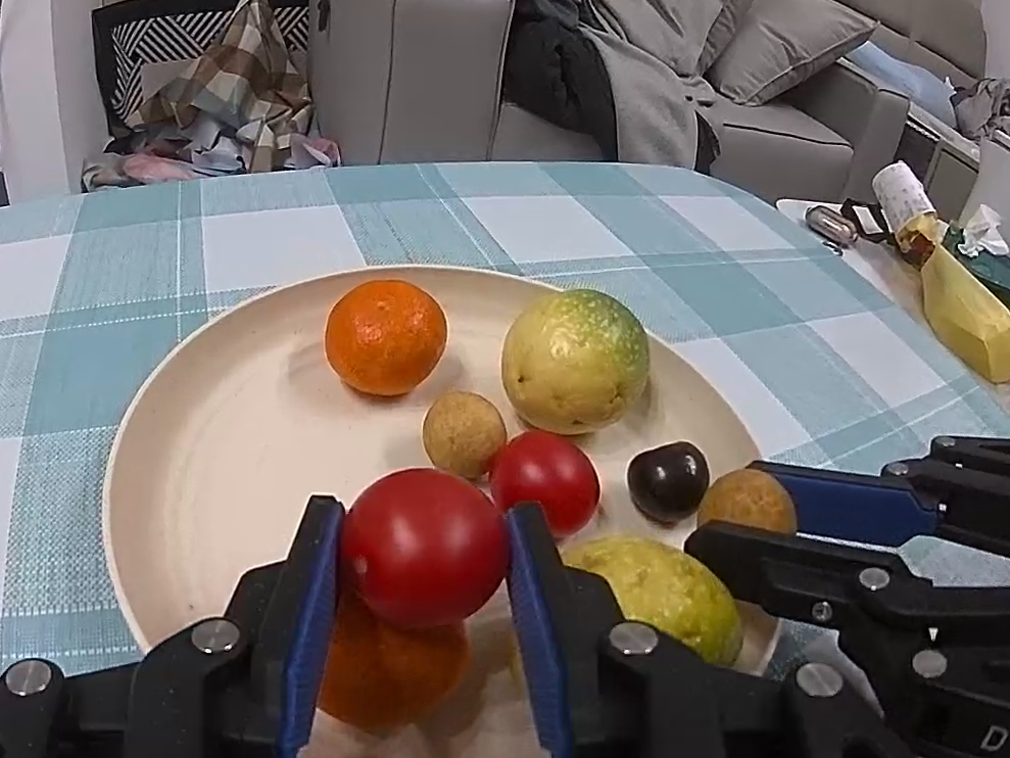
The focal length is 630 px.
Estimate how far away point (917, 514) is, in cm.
12.1
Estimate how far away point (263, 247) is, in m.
0.298
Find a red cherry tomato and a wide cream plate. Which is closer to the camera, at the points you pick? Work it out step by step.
Red cherry tomato: at (540, 468), depth ≈ 16.4 cm
Wide cream plate: at (245, 426), depth ≈ 19.8 cm
Comparison: 16.4 < 19.8
Answer: red cherry tomato
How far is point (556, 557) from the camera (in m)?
0.101
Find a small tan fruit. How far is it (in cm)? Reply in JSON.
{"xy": [744, 495], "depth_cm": 13.8}
